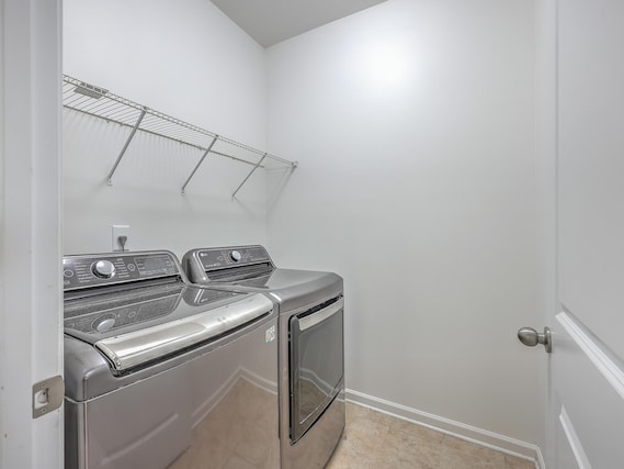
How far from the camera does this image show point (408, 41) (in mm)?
1904

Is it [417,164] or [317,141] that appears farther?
[317,141]

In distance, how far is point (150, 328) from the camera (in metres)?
0.76

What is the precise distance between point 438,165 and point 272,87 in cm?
155

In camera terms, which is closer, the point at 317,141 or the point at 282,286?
the point at 282,286

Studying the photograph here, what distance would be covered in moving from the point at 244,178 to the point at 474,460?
2.31 meters

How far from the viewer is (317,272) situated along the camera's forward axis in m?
1.76

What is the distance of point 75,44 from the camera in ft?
4.20

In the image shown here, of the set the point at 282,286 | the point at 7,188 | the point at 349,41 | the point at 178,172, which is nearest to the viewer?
the point at 7,188

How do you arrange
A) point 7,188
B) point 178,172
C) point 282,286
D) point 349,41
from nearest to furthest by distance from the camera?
point 7,188
point 282,286
point 178,172
point 349,41

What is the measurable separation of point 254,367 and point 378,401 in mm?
1361

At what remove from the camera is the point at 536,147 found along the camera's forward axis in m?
1.55

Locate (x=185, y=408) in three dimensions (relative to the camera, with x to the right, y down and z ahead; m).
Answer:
(-0.35, 0.47, 0.78)

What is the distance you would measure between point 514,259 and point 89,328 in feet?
6.37

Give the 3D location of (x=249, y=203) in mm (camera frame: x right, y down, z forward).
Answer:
(-511, -250, 2319)

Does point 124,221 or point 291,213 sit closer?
point 124,221

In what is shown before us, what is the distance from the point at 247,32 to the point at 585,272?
262 centimetres

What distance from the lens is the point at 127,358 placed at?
25.8 inches

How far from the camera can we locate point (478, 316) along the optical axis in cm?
172

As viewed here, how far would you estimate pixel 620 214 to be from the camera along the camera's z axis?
41 centimetres

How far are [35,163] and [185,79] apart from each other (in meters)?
1.66

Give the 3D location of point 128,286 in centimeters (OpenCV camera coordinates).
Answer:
(-80, 23, 124)

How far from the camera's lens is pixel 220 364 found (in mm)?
894
